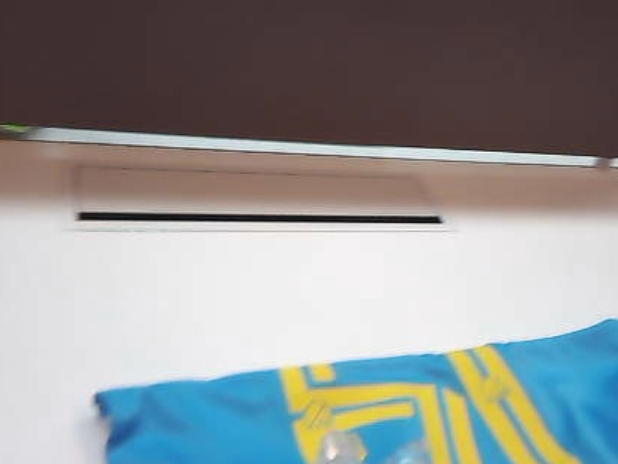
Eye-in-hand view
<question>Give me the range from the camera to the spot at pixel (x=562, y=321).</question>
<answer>628 millimetres</answer>
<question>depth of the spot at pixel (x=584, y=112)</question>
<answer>848 millimetres</answer>
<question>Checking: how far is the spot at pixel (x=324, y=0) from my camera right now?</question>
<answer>675 millimetres</answer>
